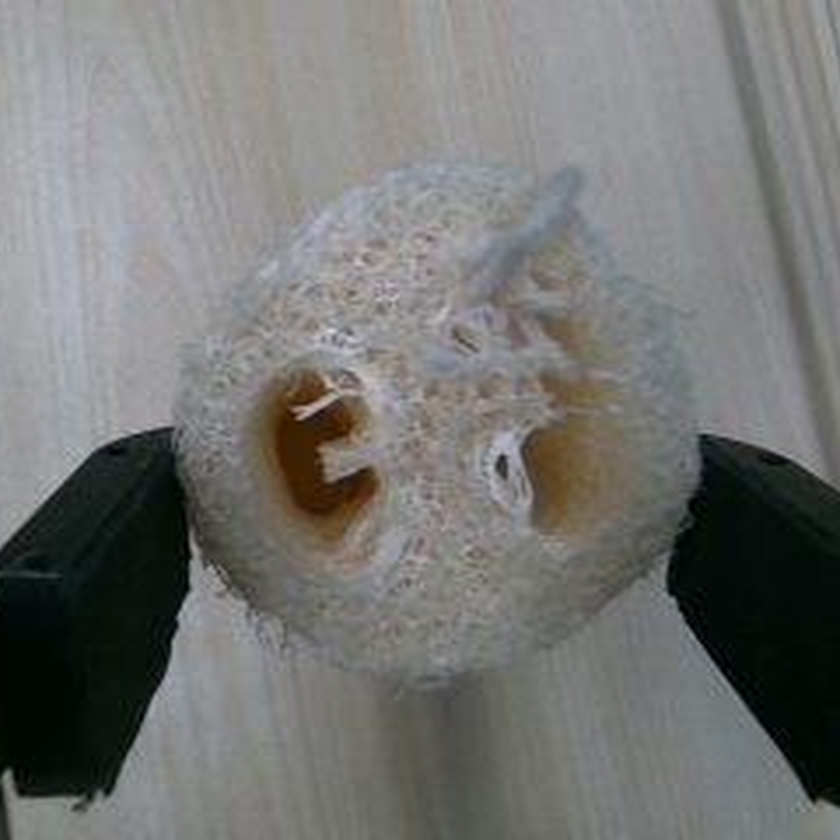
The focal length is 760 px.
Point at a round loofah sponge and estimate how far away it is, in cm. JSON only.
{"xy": [435, 428], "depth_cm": 8.1}
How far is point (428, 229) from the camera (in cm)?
8.1
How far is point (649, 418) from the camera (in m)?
0.083
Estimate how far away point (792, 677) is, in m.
0.074
